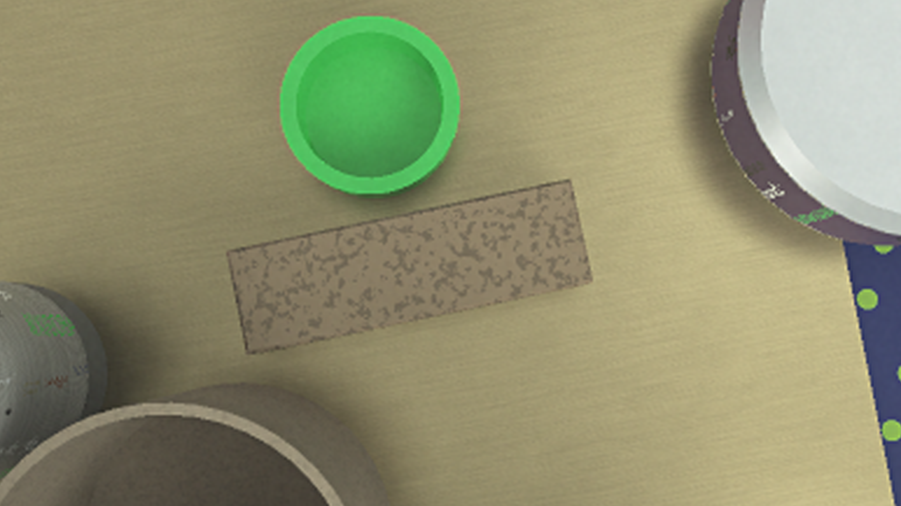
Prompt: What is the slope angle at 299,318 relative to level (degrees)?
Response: 0 deg

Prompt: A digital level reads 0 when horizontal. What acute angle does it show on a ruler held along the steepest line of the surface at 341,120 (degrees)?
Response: 0 deg

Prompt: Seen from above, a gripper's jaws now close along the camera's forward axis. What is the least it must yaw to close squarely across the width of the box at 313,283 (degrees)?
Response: 12 deg

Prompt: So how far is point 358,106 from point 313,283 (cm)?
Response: 4.9 centimeters

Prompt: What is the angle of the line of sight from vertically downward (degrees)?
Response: 4 deg

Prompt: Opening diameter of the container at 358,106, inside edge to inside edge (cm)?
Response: 3.5 centimeters

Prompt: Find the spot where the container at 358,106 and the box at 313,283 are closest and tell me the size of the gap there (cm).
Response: 0.6 centimeters

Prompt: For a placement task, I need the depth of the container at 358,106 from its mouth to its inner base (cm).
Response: 1.3 centimeters

